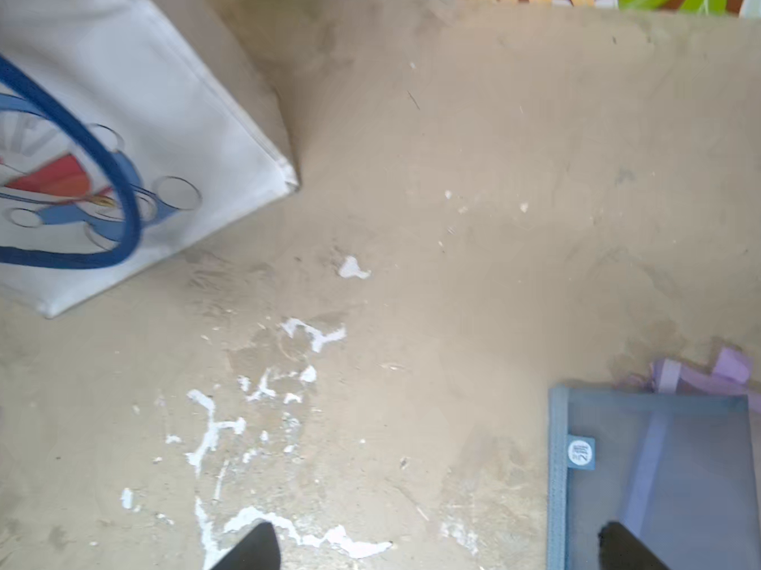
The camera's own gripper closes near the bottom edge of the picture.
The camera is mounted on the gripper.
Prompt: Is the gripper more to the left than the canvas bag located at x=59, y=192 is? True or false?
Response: false

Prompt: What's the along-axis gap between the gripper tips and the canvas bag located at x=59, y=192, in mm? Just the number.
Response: 270

